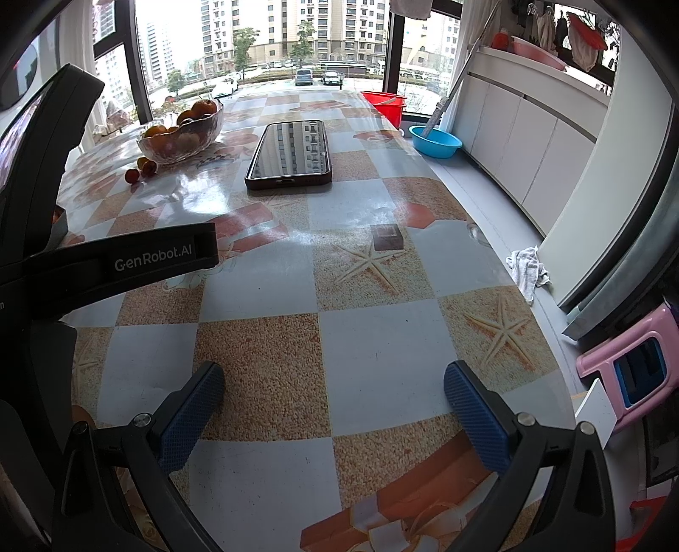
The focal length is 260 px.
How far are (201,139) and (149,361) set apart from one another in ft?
0.858

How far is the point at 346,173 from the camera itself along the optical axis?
0.217 m

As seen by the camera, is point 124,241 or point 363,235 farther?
point 363,235

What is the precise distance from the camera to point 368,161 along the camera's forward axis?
0.760 feet

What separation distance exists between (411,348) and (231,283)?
0.344 ft

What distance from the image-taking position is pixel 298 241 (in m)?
0.164

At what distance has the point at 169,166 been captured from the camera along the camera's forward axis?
0.816ft

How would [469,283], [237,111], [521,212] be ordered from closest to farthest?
[469,283] < [237,111] < [521,212]

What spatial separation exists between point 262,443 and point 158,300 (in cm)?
10.6

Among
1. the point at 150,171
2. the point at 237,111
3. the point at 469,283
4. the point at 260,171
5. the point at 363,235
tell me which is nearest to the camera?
the point at 469,283

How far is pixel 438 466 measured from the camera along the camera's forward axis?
0.083 metres

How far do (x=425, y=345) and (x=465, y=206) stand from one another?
1.257 meters

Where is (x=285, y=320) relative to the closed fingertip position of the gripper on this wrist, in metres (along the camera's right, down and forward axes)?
(-0.025, -0.021, 0.001)

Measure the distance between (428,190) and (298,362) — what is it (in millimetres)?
176

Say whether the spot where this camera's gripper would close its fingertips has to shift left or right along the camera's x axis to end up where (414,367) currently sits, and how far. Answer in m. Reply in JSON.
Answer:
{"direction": "right", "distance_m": 0.037}

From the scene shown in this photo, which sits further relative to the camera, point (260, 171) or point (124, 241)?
point (260, 171)

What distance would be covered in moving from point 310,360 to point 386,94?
1743mm

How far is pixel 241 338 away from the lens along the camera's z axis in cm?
12.4

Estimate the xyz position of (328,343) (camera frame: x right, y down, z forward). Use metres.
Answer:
(-0.002, 0.026, 0.123)

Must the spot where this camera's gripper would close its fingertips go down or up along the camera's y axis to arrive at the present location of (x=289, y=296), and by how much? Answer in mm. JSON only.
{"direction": "up", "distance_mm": 33}

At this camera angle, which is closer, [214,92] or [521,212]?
[521,212]

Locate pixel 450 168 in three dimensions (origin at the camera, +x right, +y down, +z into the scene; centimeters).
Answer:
(72.7, -74.8, 136.1)

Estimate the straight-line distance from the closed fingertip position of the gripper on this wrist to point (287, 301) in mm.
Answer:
41

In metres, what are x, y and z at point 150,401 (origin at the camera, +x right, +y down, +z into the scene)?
(-0.092, 0.056, 0.099)

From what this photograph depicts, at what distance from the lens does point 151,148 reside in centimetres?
21.8

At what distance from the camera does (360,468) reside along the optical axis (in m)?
0.087

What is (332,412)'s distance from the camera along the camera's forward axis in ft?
0.339
